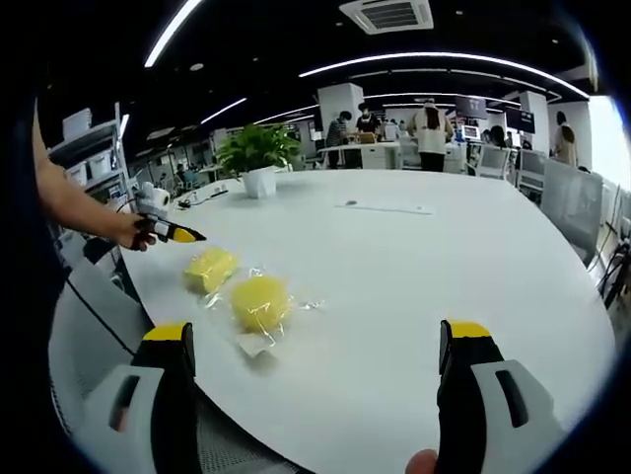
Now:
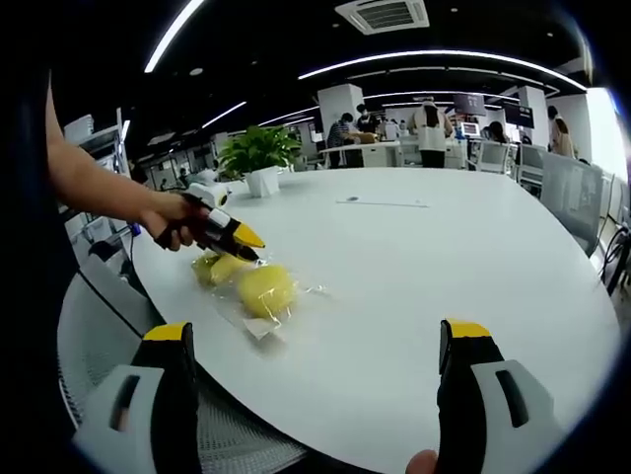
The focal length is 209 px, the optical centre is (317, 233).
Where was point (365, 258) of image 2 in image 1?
[363, 269]
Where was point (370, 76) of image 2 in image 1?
[371, 76]
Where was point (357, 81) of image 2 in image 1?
[358, 80]
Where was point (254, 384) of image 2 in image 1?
[248, 403]
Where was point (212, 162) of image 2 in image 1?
[210, 158]
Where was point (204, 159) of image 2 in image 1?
[202, 155]
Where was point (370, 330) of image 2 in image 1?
[367, 350]
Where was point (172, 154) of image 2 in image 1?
[170, 149]
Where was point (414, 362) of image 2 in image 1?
[411, 385]
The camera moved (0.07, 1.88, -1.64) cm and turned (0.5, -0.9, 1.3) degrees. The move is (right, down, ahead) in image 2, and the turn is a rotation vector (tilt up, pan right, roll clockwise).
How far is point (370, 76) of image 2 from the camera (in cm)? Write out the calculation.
Match in image 1: (371, 76)
Lens distortion: too large to triangulate
Estimated depth ≈ 404.2 cm
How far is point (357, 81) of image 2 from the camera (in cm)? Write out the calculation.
Match in image 1: (358, 80)
Lens distortion: too large to triangulate
Estimated depth ≈ 433.1 cm
